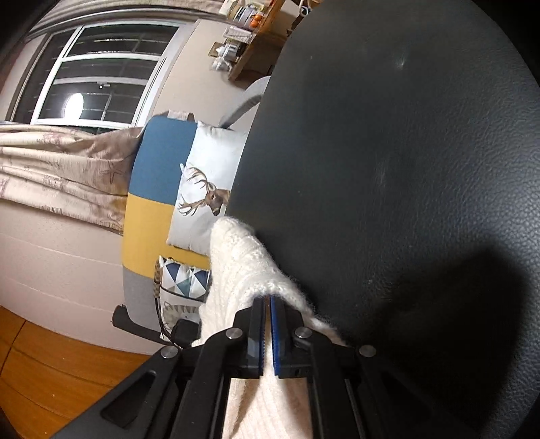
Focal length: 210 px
Out of the spot at (173, 316) and the spot at (218, 185), which one is the farther away?
The spot at (173, 316).
What's the distance to the spot at (223, 124) from the camera position?
About 72 cm.
How far is the spot at (119, 369) from where the picture was taken?
About 102 cm.
Find the real distance, not the image one, between the spot at (223, 124) and the spot at (119, 369).
About 175 cm.
What distance separates the spot at (281, 119) from the camera?
About 22 cm.
Is the spot at (110, 245) farther from the camera than the spot at (286, 182), or is it the other way around?
The spot at (110, 245).
